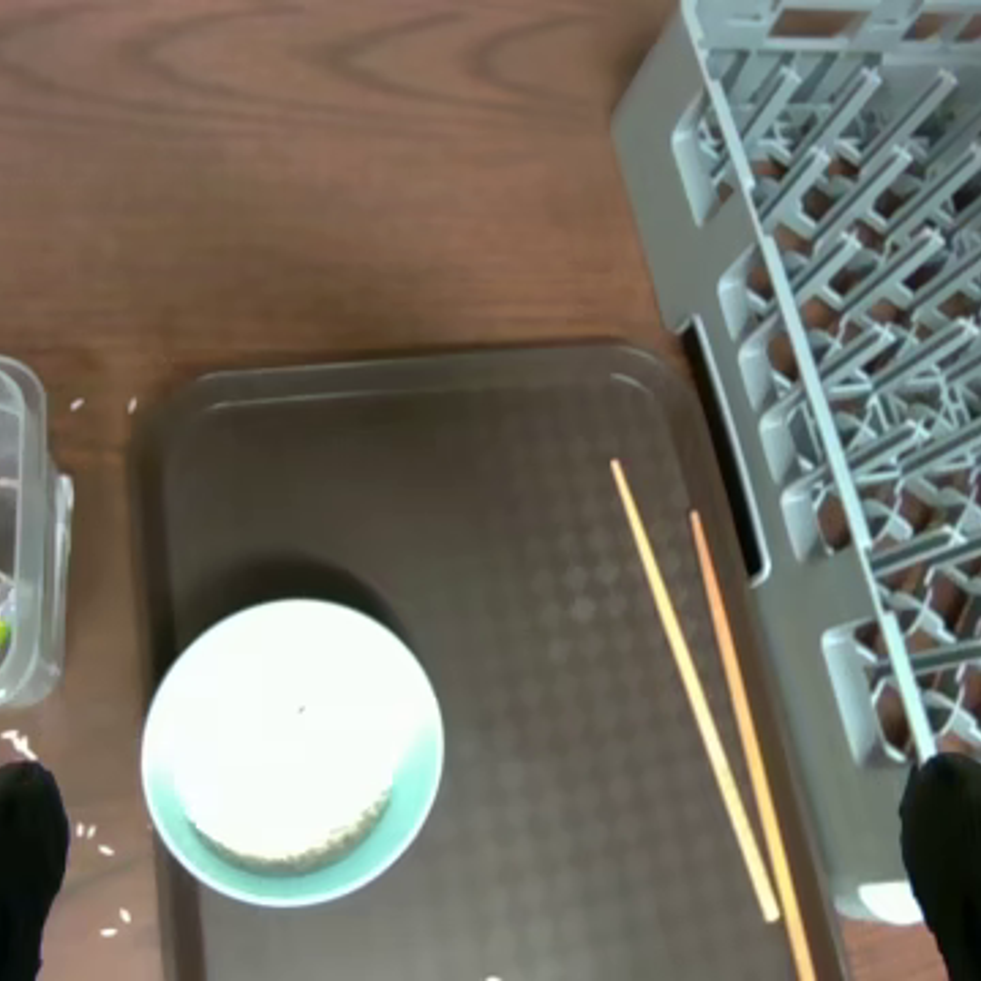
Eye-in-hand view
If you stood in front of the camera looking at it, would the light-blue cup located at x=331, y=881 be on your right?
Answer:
yes
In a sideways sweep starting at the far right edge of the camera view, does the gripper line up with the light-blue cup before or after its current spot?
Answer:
after
